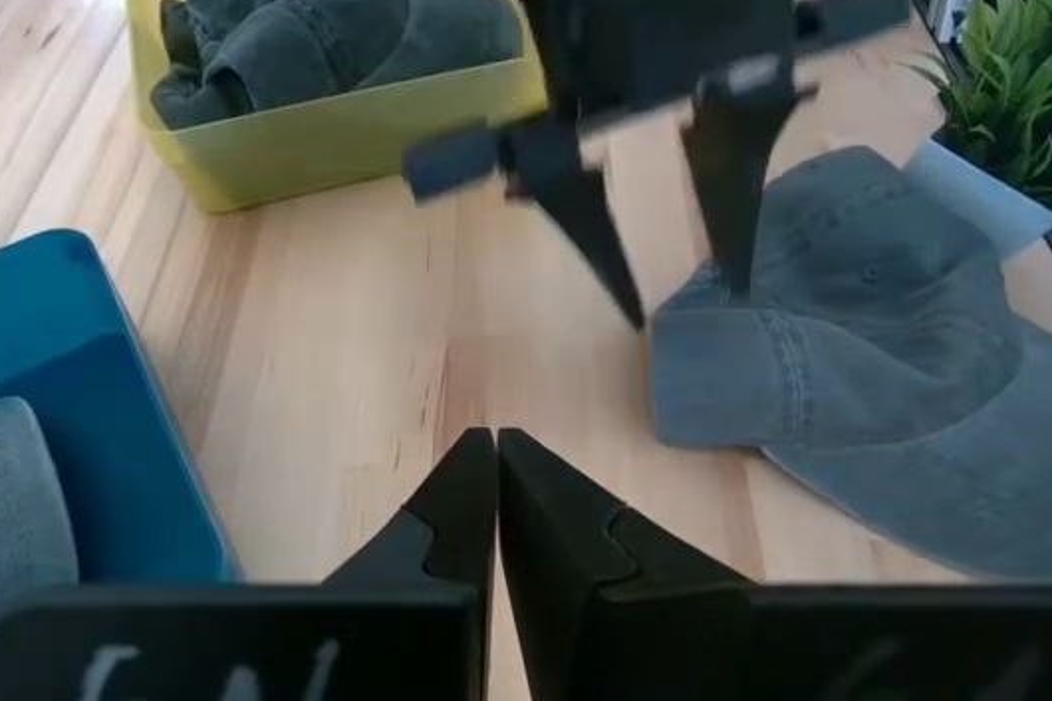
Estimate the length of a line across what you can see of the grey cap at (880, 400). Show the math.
True span ≈ 14.5 cm
Opposite edges: (836, 503), (960, 217)
Apparent span = √((960 − 836)² + (503 − 217)²) = 312 px
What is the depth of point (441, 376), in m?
0.322
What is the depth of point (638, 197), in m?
0.386
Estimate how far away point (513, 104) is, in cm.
35.8
